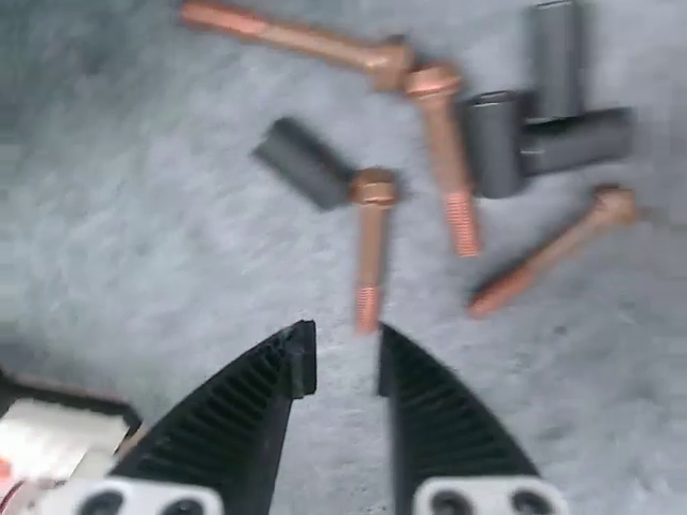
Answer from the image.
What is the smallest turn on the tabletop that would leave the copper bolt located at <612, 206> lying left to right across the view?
52°.
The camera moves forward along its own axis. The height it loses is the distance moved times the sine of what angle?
63°.
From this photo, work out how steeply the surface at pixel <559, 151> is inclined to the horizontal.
9°.
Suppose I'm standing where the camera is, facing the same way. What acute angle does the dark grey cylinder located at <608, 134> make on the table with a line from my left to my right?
11°.
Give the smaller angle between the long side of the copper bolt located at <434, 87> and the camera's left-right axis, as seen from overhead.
69°.
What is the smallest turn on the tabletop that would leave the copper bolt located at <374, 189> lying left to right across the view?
88°.
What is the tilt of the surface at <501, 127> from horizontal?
3°.
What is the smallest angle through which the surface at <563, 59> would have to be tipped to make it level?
1°.
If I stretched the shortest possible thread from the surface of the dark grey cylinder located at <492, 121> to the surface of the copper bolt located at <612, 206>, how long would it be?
3 cm.
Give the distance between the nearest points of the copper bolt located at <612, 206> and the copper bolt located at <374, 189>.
4 cm.
